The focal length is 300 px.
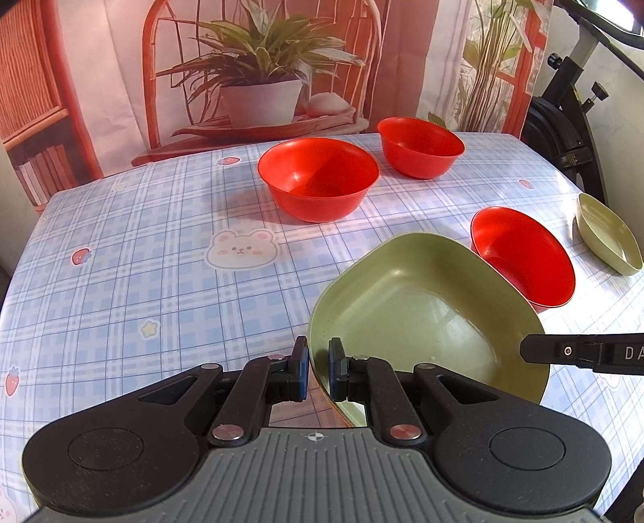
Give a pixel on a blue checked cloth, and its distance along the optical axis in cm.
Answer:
(160, 262), 26.0 cm

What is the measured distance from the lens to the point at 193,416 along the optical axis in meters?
0.066

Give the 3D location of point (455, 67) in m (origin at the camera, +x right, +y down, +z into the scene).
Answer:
(0.301, -0.439, 0.486)

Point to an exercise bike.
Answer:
[571, 117]

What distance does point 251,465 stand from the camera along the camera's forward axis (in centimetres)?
4.9

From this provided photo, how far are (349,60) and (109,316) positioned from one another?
529 millimetres

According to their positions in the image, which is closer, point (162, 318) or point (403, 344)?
point (403, 344)

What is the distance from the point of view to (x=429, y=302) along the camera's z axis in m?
0.204

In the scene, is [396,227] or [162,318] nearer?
[162,318]

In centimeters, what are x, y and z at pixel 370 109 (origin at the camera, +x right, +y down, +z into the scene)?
(11.2, -33.1, 54.4)

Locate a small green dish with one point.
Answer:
(607, 233)

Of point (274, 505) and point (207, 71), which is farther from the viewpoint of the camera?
point (207, 71)

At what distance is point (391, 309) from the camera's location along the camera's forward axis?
0.199 metres

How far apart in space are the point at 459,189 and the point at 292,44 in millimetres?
350

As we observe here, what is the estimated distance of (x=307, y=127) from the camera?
524mm

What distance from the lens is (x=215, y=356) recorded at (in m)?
0.205

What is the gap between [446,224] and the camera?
0.306m

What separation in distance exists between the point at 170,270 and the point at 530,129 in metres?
1.022

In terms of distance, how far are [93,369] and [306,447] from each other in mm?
226

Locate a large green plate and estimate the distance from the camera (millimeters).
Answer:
(426, 317), 199 millimeters

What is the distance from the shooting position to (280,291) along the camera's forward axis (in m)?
0.244
